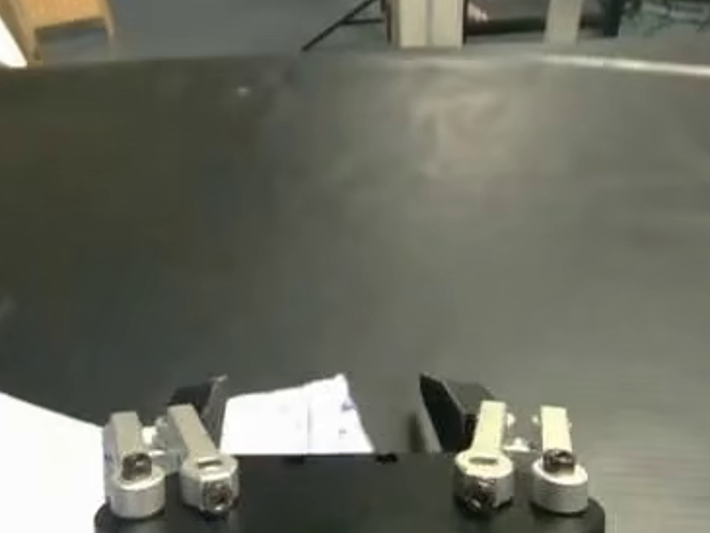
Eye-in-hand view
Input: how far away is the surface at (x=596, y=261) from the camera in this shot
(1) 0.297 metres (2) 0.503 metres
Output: 1
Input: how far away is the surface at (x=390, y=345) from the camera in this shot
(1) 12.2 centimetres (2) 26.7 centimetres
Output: 2
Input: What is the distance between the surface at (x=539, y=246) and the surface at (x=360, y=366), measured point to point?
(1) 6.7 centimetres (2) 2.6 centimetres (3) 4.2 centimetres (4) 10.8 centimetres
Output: 4
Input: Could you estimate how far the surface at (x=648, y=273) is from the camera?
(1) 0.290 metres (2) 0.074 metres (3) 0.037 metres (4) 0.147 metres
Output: 1
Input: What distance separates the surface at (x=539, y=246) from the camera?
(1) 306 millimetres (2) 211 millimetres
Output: 1
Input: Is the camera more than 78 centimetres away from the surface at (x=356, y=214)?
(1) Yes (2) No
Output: 2
